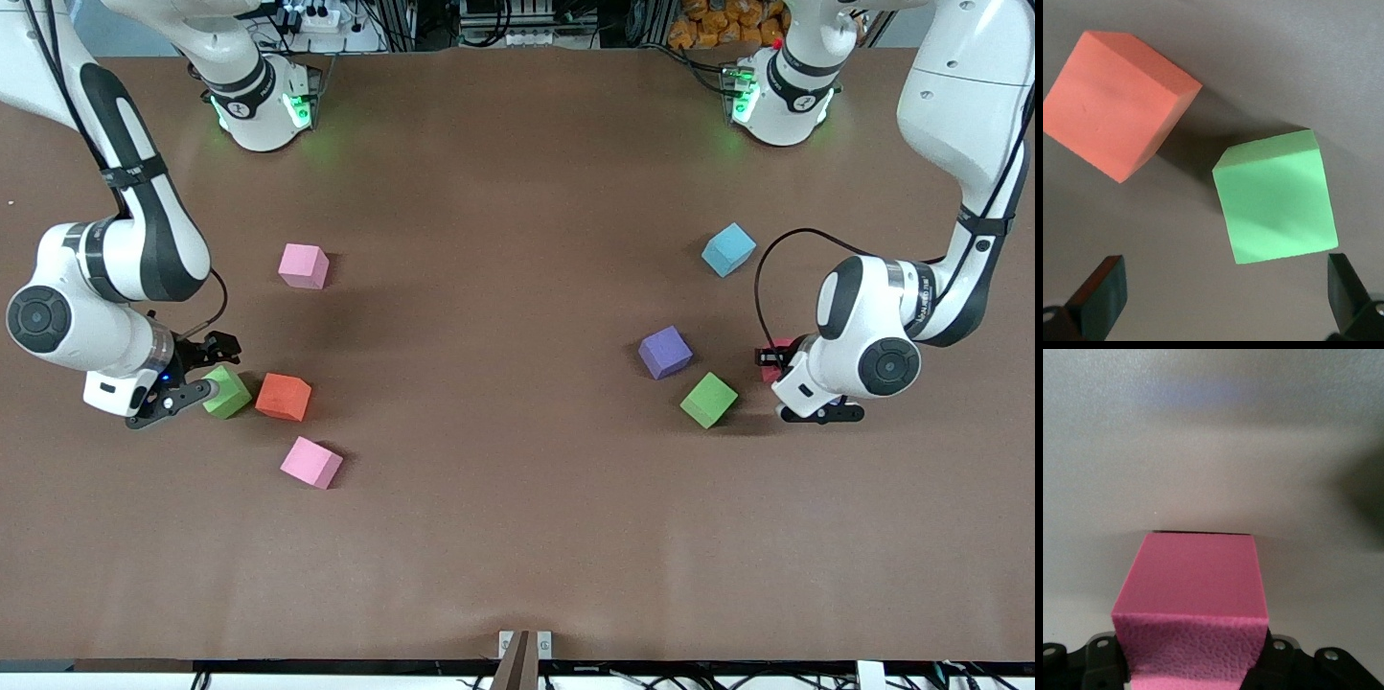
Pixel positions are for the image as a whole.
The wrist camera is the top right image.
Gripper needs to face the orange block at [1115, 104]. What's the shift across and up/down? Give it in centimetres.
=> 6.0 to the left and 7.3 up
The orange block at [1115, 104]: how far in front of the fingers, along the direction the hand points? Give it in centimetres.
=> 2.6
